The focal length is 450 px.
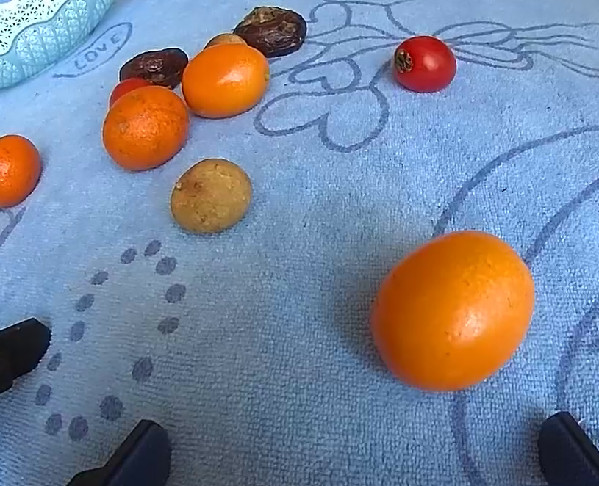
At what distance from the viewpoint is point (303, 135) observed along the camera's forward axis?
0.191 metres

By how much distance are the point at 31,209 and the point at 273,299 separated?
0.474 feet

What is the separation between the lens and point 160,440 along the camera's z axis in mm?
101

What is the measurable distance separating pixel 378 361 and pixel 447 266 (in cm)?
3.5

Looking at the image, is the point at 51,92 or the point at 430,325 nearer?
the point at 430,325

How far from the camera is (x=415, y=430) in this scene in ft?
0.339

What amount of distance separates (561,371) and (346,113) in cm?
13.9

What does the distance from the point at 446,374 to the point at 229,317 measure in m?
0.069

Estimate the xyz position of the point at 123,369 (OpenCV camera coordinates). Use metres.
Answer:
(-0.055, 0.037, 0.129)

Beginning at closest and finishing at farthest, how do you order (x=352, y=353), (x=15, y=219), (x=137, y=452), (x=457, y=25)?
(x=137, y=452), (x=352, y=353), (x=15, y=219), (x=457, y=25)

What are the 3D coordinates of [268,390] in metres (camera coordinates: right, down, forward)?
(-0.009, 0.039, 0.116)

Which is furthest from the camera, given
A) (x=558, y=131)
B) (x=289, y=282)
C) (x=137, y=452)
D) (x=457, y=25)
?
(x=457, y=25)

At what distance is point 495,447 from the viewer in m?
0.095

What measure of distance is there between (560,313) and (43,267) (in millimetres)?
191

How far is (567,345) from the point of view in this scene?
4.31 inches

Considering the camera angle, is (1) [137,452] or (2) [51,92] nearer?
(1) [137,452]

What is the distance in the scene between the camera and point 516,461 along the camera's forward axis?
0.301ft

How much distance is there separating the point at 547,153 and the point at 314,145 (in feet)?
0.312

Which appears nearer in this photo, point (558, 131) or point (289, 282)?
point (289, 282)

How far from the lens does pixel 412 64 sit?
0.618 feet

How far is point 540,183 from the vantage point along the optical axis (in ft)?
0.496

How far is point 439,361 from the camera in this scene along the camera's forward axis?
0.307 feet

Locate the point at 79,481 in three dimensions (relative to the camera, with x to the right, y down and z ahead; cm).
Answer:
(-4.7, 4.6, 7.5)
